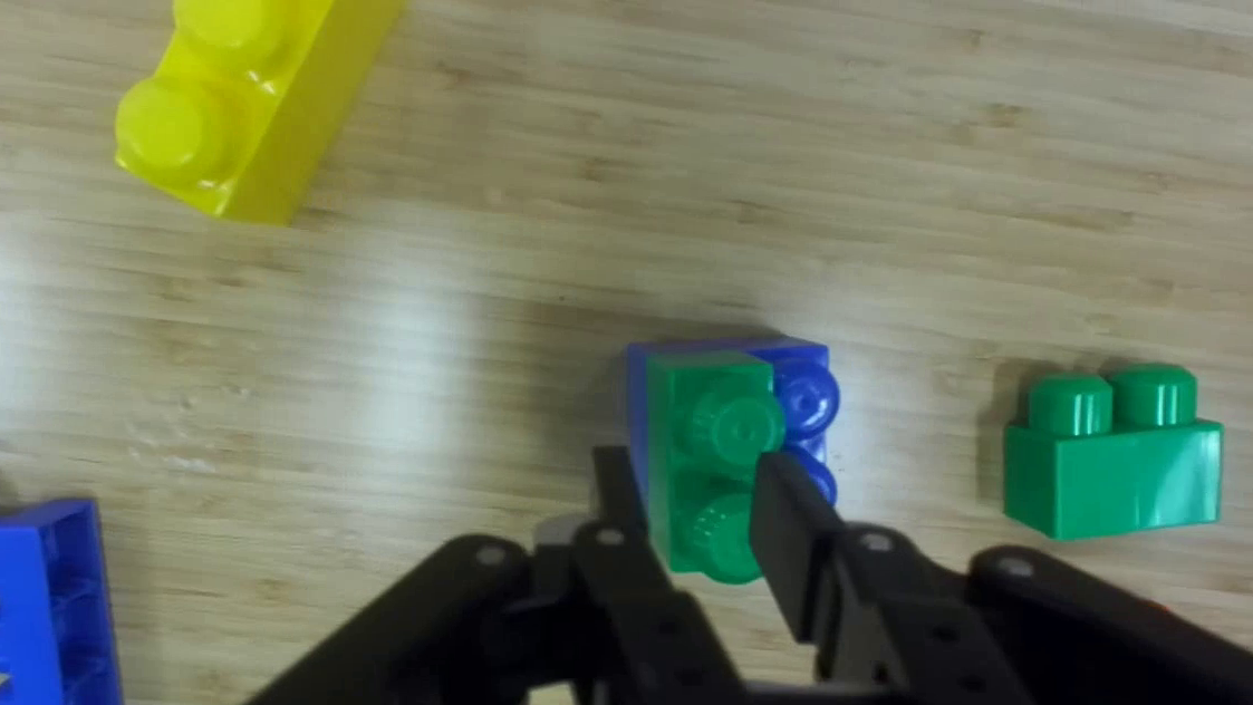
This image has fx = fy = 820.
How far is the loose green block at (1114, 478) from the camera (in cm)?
30.8
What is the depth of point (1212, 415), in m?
0.332
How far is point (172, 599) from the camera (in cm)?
32.1
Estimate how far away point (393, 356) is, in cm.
30.9
